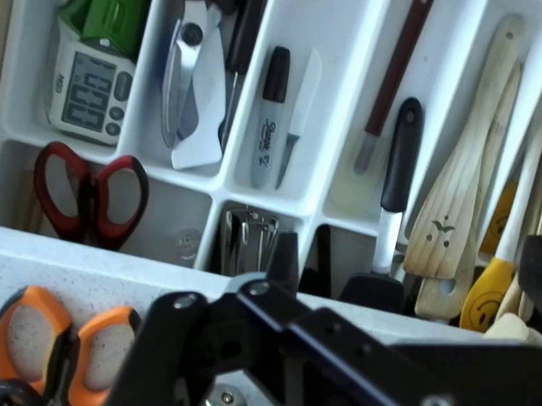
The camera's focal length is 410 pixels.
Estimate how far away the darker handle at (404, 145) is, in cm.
43.8
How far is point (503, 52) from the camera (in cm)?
43.5
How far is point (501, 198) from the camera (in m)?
0.463
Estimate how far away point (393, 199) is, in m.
0.432
